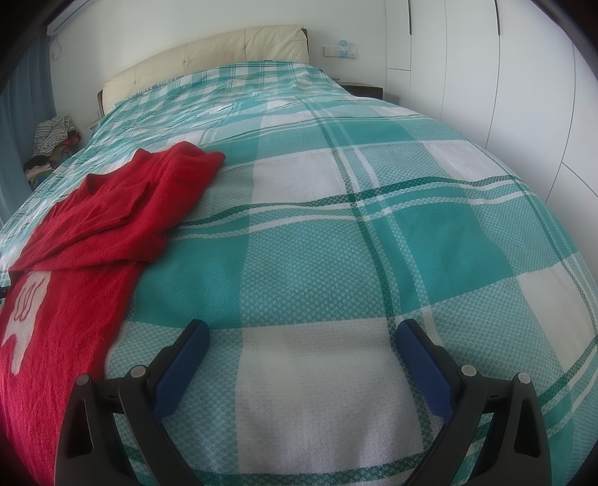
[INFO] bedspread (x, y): (373, 239)
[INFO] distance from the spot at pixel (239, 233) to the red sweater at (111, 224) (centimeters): 14
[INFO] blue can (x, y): No blue can visible.
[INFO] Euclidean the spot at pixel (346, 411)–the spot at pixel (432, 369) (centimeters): 3
